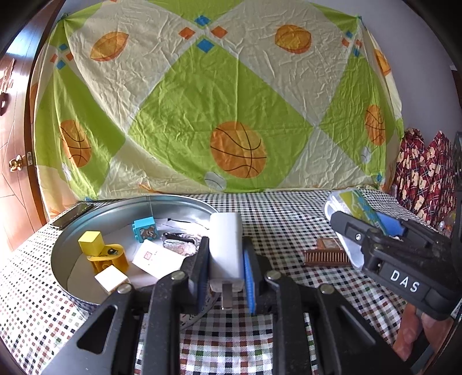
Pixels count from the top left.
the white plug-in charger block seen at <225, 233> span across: 2.0 cm
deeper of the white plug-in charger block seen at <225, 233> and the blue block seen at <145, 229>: the blue block
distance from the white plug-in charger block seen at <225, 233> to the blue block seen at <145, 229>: 22.4 cm
